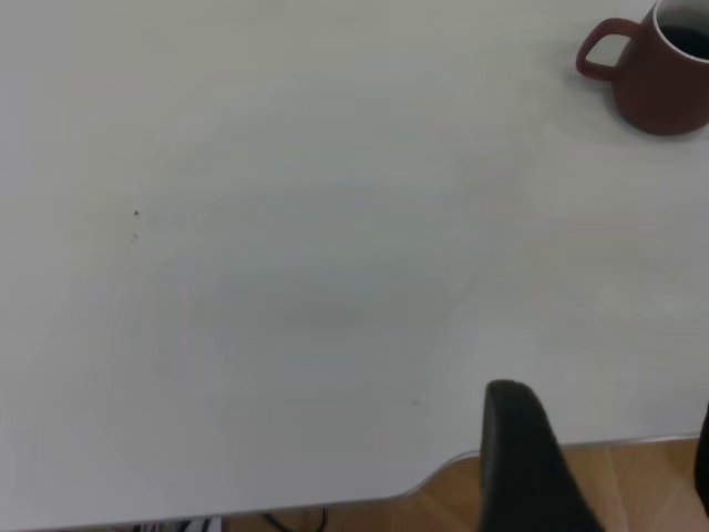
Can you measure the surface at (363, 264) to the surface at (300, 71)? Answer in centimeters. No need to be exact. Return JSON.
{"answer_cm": 20}

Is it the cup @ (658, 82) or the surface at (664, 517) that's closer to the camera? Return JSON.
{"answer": "cup @ (658, 82)"}

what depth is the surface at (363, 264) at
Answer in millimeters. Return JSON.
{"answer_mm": 527}

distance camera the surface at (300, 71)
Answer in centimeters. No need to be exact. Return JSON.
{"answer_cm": 61}

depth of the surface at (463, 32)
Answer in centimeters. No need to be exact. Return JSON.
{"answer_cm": 63}

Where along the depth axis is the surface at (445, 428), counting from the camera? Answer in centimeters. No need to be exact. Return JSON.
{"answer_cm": 47}

